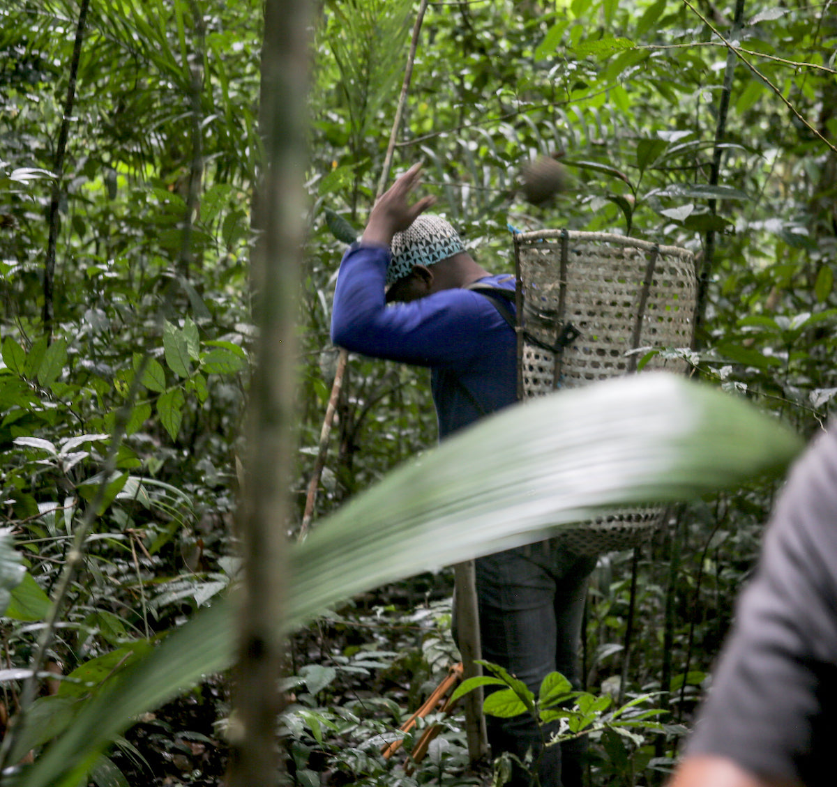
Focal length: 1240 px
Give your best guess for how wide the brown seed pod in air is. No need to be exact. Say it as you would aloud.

Eleven centimetres.

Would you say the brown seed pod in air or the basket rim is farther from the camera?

The brown seed pod in air.

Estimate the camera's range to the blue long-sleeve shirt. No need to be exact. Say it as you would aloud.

Three hundred one centimetres.

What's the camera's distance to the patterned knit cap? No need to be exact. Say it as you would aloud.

Three hundred twenty centimetres.

